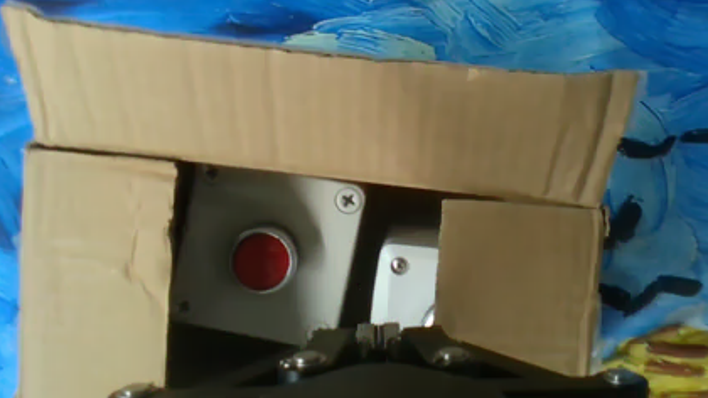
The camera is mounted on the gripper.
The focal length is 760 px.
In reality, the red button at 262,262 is 2.6 cm wide.
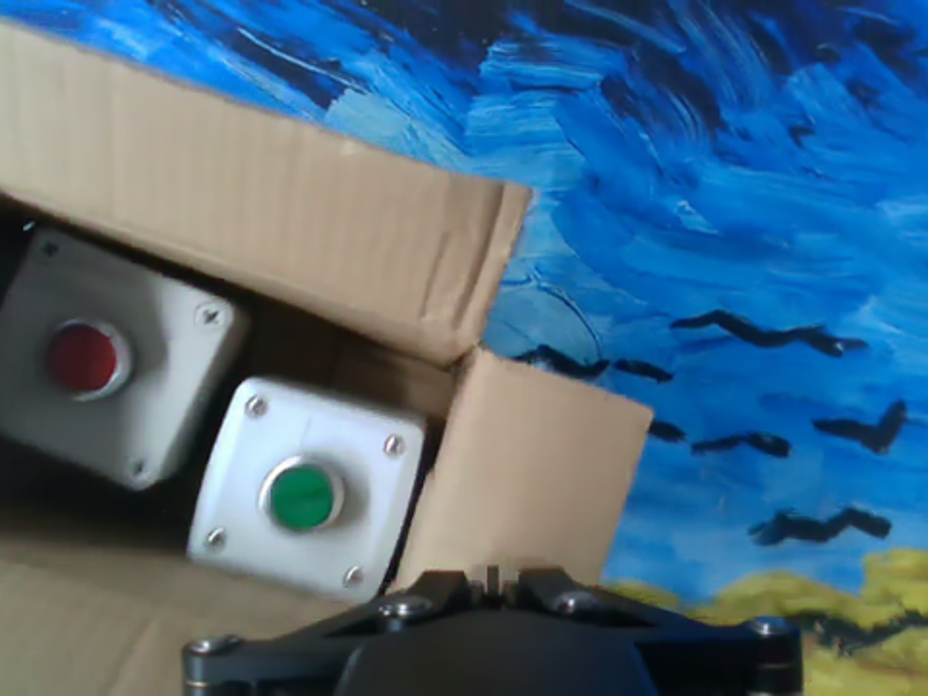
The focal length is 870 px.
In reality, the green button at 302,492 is 2.4 cm wide.
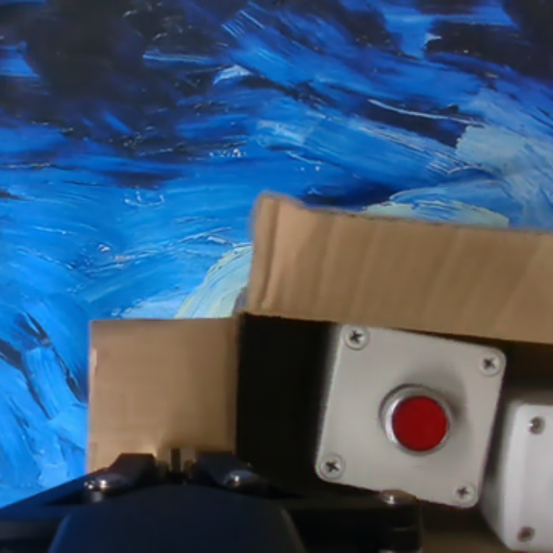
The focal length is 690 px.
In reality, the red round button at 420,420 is 2.4 cm wide.
